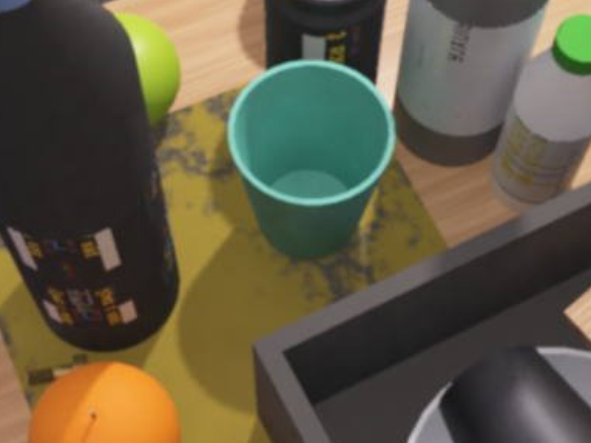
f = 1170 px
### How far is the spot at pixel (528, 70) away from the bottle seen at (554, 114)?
3.0 centimetres

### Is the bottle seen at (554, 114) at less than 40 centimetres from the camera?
Nope

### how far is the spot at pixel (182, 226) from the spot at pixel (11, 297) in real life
11.3 centimetres

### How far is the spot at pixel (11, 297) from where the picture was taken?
70.5 centimetres

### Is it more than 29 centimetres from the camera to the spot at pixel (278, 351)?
Yep

